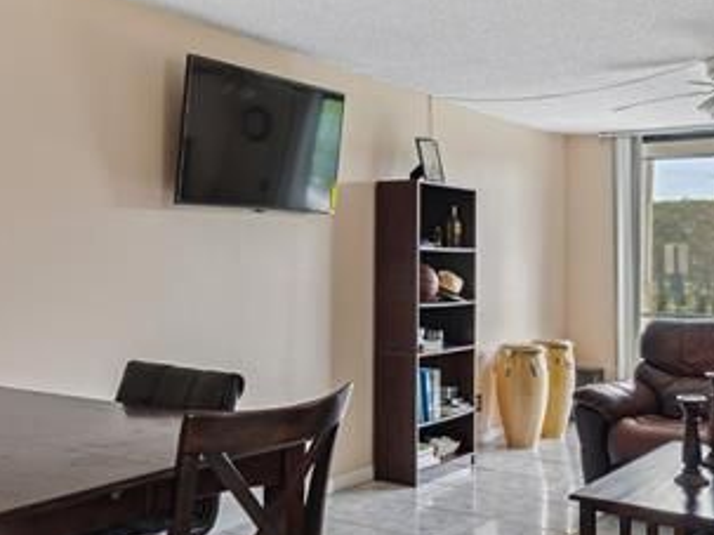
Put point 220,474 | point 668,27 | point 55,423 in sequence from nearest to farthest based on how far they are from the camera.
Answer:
point 220,474
point 55,423
point 668,27

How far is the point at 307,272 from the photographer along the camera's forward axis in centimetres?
472

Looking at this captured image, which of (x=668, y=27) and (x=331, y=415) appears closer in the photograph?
(x=331, y=415)

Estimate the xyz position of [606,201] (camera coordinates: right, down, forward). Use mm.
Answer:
(2072, -538, 7112)

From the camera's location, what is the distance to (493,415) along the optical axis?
20.4 feet

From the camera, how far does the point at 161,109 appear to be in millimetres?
3907

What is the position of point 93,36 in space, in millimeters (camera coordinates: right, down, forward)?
(-1041, -920, 3650)

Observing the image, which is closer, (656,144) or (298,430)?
(298,430)

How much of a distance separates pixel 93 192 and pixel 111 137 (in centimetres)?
24

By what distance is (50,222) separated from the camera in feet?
11.5

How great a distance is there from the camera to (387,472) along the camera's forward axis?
5064mm

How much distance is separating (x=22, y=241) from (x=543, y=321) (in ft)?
14.8

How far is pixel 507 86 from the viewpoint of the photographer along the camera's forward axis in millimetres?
5251

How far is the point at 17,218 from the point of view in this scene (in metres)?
3.41

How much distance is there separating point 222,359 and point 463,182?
2421 millimetres

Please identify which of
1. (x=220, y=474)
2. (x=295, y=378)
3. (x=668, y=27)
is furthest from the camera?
(x=295, y=378)

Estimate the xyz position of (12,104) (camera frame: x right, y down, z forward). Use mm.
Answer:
(-1262, -599, 3402)

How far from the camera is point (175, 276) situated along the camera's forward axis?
4.01m

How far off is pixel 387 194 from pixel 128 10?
6.07ft

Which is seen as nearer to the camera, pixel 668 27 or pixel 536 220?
pixel 668 27

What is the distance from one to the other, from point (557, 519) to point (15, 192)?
2870mm

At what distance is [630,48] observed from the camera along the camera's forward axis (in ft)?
14.0

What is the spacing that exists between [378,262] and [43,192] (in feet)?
6.98
